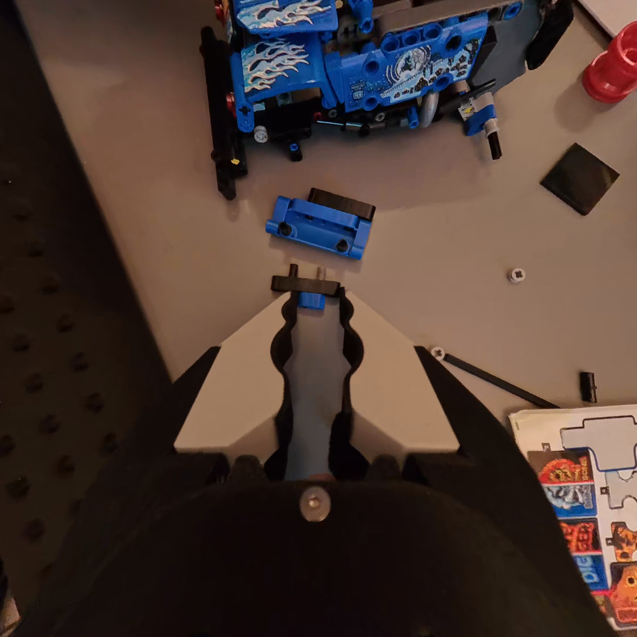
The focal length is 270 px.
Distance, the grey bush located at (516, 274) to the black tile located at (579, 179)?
It comes to 6.9 cm.
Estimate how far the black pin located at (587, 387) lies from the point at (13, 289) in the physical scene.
approx 30.7 cm
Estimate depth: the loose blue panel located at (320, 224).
Looks like 15.6 cm.
